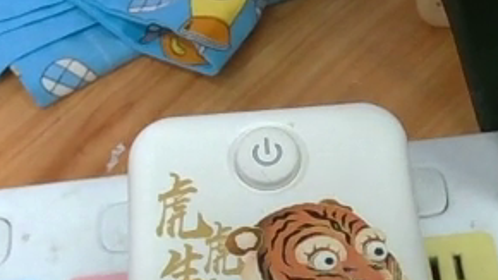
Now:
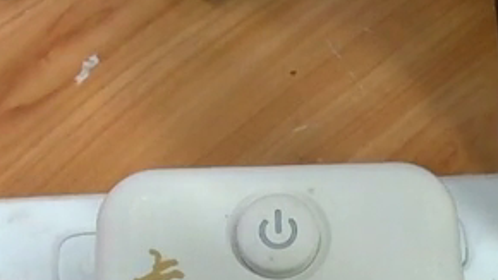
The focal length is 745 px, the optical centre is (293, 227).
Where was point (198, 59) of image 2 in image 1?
hidden
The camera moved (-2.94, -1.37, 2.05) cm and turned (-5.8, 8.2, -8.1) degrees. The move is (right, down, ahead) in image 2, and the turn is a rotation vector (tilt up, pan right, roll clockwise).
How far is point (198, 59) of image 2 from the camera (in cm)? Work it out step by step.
Match in image 1: hidden, so can't triangulate
Depth by eye: about 22.7 cm
